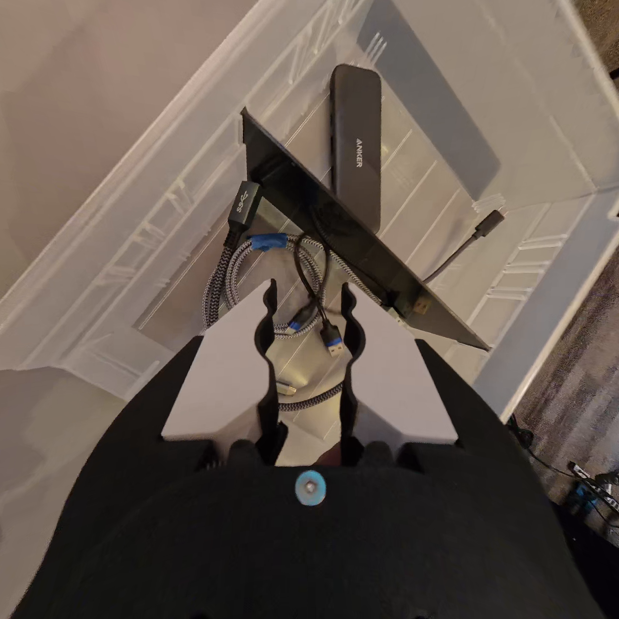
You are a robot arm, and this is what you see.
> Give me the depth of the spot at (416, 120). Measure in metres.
0.221 m
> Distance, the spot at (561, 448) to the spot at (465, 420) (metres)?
2.271 m
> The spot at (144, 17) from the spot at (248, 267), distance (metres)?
0.166 m
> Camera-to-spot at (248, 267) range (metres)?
0.198 m
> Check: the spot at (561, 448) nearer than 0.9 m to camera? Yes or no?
No
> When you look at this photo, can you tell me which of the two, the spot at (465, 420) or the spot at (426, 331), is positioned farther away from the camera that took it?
The spot at (426, 331)
